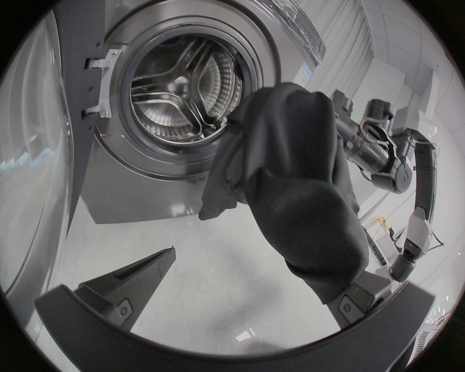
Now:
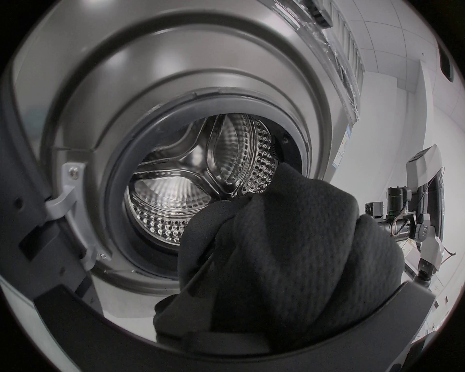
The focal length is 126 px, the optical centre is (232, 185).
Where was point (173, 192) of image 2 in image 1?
[160, 117]
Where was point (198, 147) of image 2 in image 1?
[185, 78]
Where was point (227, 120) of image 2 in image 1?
[212, 59]
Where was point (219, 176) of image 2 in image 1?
[201, 108]
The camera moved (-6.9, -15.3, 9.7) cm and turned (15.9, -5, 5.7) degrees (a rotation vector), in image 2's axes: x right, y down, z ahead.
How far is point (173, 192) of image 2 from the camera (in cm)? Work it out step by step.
Match in image 1: (160, 117)
Lens distortion: too large to triangulate
Depth by eye: about 44.1 cm
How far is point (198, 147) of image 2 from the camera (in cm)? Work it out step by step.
Match in image 1: (185, 78)
Lens distortion: too large to triangulate
Depth by eye: about 40.6 cm
